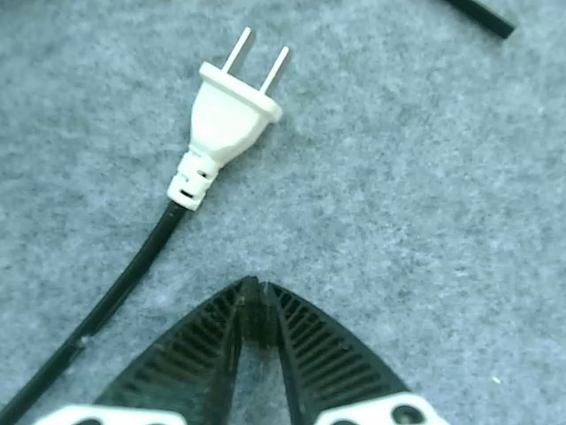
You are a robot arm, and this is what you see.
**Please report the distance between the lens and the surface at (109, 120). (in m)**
0.120 metres.

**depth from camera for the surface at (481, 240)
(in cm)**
12.3 centimetres.

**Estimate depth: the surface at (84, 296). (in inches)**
4.6 inches.

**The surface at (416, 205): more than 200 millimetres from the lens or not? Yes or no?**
No.

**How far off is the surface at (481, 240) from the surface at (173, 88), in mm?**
105 millimetres.

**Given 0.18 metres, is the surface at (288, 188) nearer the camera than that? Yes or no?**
Yes.

